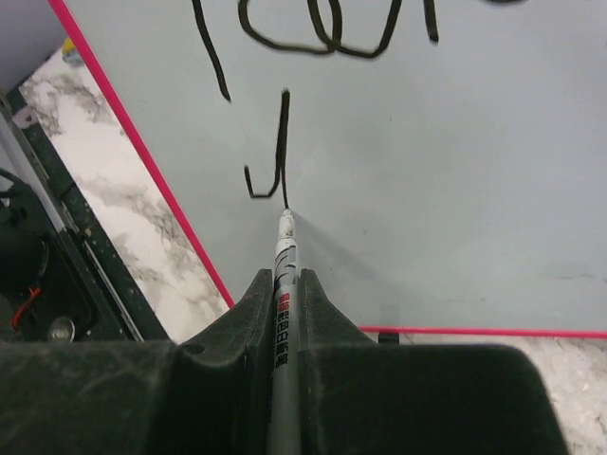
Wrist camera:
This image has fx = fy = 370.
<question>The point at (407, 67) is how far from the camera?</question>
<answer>12.9 centimetres</answer>
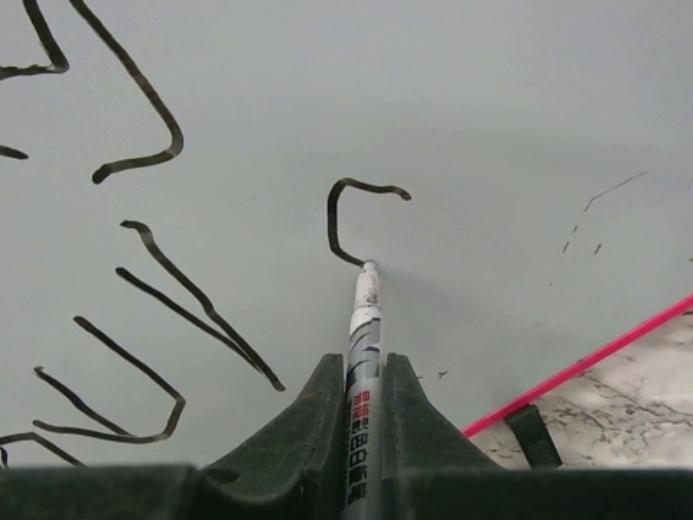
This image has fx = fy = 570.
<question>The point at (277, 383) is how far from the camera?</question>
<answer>20.9 centimetres</answer>
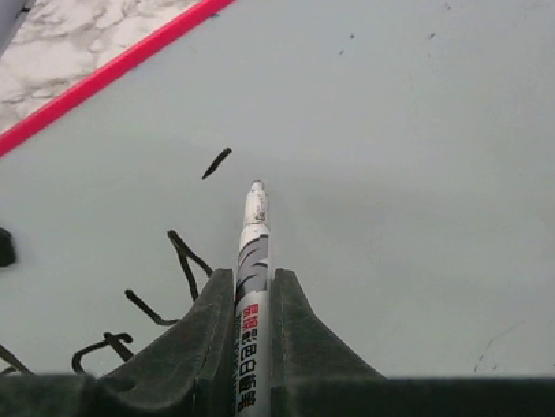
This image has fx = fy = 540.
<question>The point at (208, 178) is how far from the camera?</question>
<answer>20.6 centimetres</answer>
